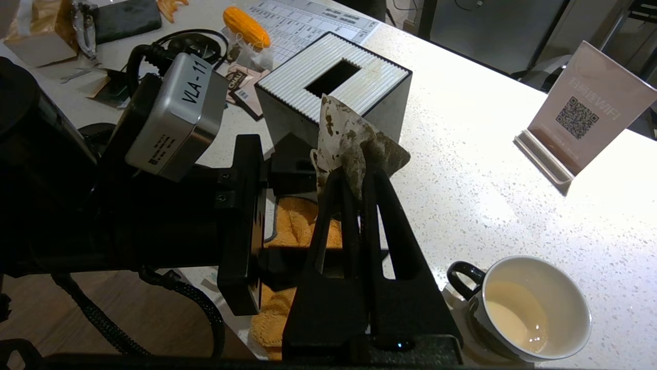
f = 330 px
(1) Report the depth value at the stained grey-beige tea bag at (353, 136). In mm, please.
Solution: 113 millimetres
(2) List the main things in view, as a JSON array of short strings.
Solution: ["black gripper", "stained tea bag", "ribbed box", "cup", "sign in a stand", "orange cloth", "labelled camera module", "cables", "printed sheet"]
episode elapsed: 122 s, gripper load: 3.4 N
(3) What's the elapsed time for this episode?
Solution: 122 s
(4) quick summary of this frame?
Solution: A black robot gripper holds a stained piece of thin material over a speckled white table, with a cup of pale liquid, a box and a small sign nearby.
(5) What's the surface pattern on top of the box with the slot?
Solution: It has fine parallel ridges running across it.
